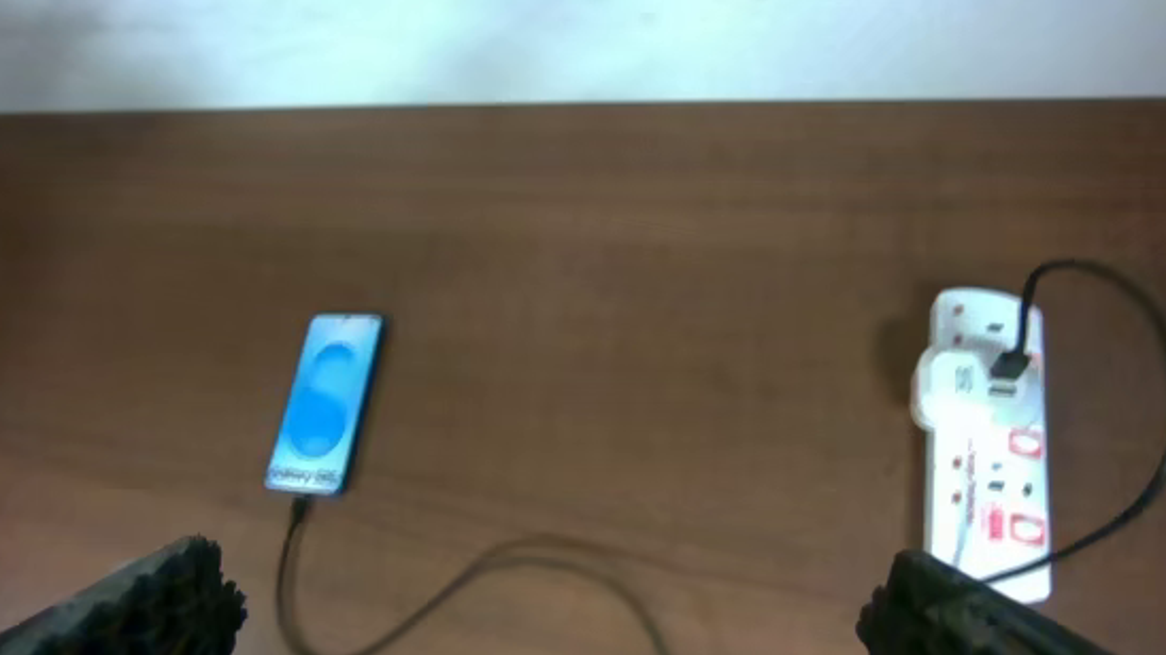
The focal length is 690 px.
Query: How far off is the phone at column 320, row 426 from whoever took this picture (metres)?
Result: 0.580
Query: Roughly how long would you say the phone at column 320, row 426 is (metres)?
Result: 0.156
